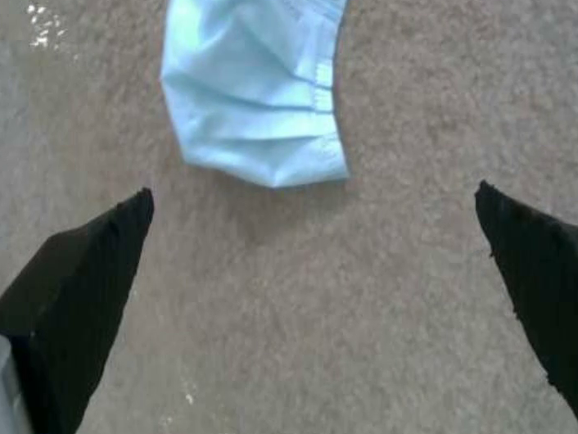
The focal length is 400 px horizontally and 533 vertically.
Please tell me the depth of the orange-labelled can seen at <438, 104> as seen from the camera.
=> The camera can't see the orange-labelled can from here.
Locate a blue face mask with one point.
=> <259, 64>
